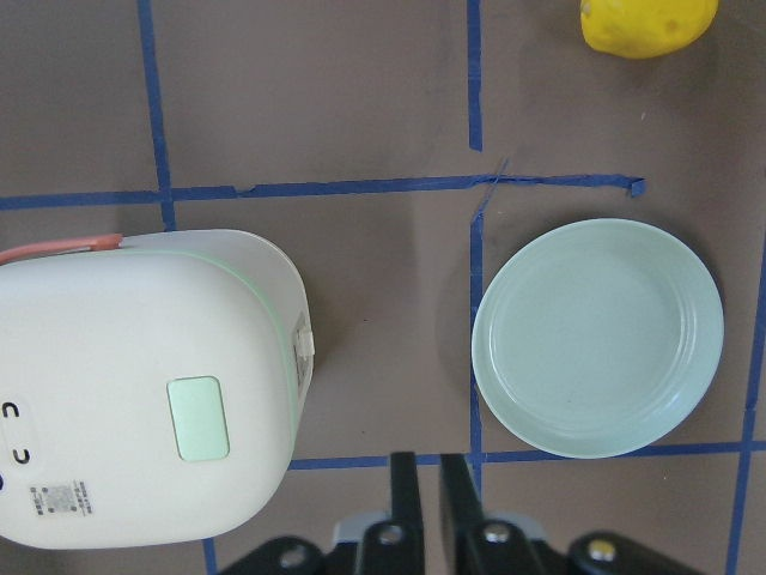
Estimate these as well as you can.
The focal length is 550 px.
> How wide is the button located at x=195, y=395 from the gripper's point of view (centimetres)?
roughly 2.6 cm
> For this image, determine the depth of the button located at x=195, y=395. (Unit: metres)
roughly 0.274 m
